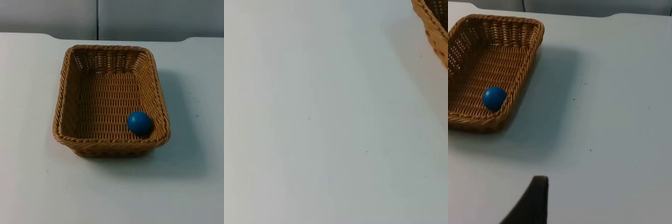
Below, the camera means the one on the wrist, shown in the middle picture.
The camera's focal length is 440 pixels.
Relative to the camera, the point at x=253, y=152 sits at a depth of 51.1 cm.
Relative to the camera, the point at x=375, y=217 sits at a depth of 43.8 cm.
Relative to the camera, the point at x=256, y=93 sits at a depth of 58.2 cm.
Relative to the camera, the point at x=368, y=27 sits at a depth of 66.8 cm.
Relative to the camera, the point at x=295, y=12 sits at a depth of 71.0 cm.
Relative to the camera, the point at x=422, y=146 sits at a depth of 49.8 cm.
